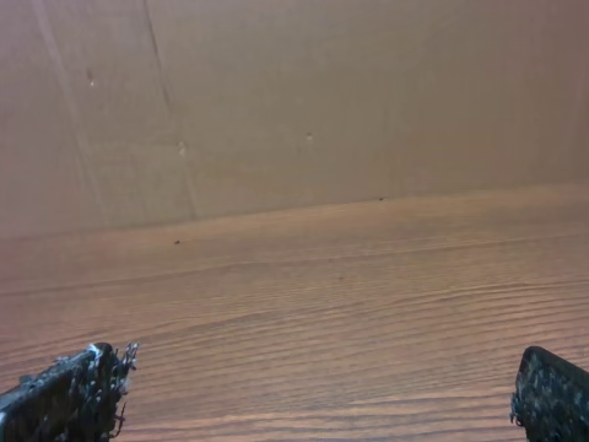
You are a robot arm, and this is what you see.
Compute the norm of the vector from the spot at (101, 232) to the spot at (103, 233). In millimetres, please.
Estimated: 10 millimetres.
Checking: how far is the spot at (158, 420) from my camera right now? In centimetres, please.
About 31.1 centimetres from the camera.
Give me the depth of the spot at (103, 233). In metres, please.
The camera is 0.646 metres from the spot at (103, 233).
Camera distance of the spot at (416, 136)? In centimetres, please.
Somewhere near 59.0 centimetres.
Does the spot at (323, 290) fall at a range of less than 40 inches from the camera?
Yes.
